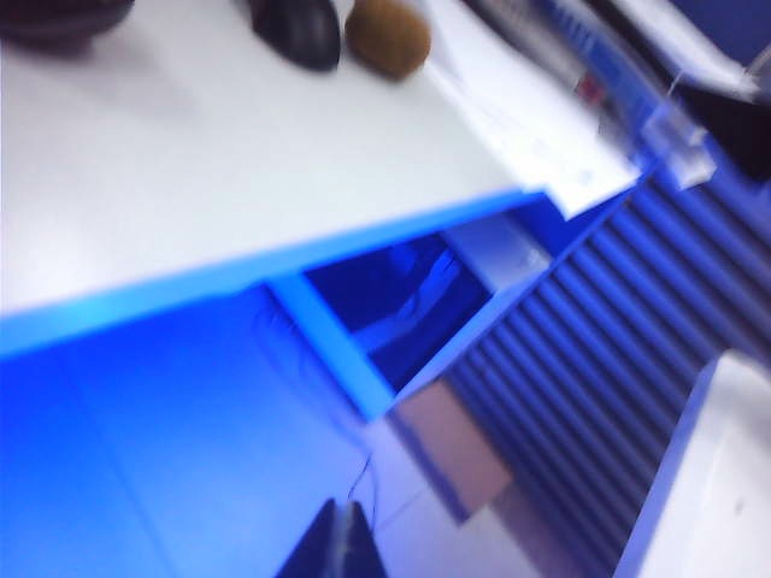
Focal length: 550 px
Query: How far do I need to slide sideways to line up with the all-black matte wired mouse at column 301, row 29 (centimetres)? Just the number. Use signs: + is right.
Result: -5.9
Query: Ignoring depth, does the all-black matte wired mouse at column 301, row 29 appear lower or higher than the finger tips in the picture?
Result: Higher
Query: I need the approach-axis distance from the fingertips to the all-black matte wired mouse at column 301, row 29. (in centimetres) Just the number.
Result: 35.2
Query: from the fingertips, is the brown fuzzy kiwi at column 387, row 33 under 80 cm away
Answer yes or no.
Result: Yes
